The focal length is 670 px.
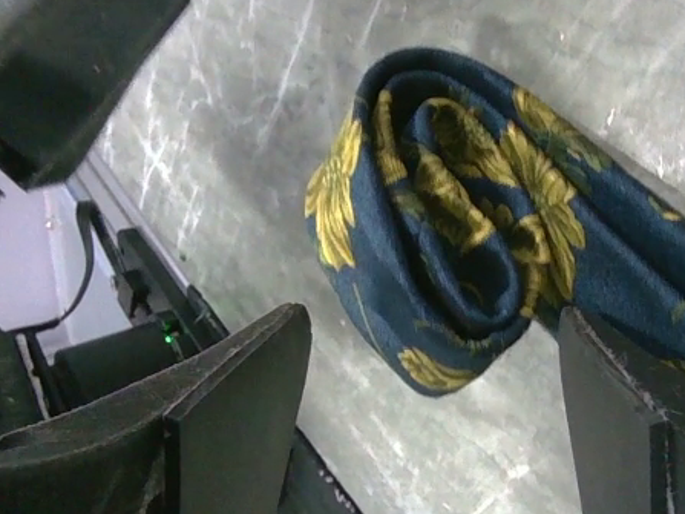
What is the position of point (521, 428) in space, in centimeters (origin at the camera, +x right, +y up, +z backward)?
(5.3, -5.1, -19.2)

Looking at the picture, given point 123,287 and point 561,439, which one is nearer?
point 561,439

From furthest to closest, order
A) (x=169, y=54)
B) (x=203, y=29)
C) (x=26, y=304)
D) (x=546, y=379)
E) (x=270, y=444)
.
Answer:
(x=26, y=304) → (x=169, y=54) → (x=203, y=29) → (x=546, y=379) → (x=270, y=444)

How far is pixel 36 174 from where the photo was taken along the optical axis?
212 millimetres

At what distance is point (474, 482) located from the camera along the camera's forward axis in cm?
21.9

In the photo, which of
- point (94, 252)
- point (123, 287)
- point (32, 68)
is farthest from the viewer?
point (94, 252)

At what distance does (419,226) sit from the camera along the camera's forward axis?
14.4 centimetres

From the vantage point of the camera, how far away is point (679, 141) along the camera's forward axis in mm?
129

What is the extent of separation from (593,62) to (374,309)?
75 mm

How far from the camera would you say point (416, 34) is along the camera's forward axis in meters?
0.190

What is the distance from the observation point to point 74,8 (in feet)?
0.641

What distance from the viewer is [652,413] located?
7.8 cm

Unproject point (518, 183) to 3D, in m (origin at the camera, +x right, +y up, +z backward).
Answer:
(0.042, 0.017, -0.153)

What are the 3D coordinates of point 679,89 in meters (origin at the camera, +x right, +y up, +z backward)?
(0.069, 0.034, -0.126)

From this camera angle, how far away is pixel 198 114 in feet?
1.083

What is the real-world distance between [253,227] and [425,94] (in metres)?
0.163

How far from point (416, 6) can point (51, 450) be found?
0.503 feet

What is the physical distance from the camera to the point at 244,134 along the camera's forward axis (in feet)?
0.970

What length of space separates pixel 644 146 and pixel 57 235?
23.07 inches

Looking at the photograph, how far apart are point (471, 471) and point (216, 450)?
14.4 cm

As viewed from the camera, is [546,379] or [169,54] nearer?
[546,379]

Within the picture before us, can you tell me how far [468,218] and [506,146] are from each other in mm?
23

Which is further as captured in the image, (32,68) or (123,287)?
(123,287)
